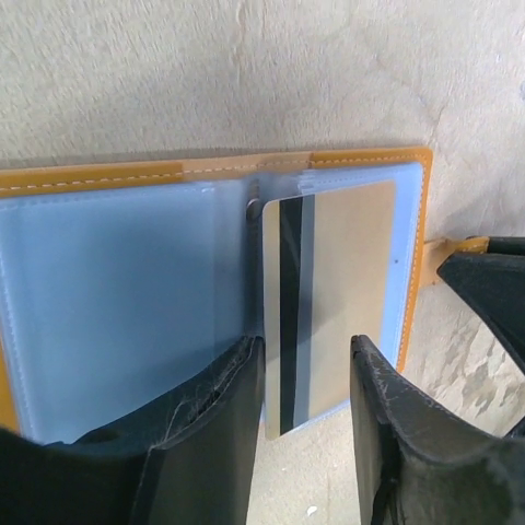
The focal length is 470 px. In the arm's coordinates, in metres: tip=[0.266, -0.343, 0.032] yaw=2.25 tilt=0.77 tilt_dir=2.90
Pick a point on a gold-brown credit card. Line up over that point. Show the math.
Gold-brown credit card: at (341, 295)
Where the gripper would land: (285, 331)
Error right in the image ≈ 0.024 m
Error up in the image ≈ 0.006 m
Image right, in the arm's axes = (cos(yaw), sin(yaw)) = (cos(2.25), sin(2.25)) = (-0.628, 0.778)
Image up, in the arm's axes = (-sin(yaw), cos(yaw)) = (-0.778, -0.628)
Move = error right * image right + error up * image up = 0.024 * (-0.628, 0.778) + 0.006 * (-0.778, -0.628) = (-0.020, 0.015) m
New position = tip + move = (0.266, -0.343) + (-0.020, 0.015) = (0.246, -0.328) m
Length of the move = sqrt((-0.020)^2 + 0.015^2) = 0.025 m
Lined up before the move (within 0.02 m)? 0.025 >= 0.02, so no
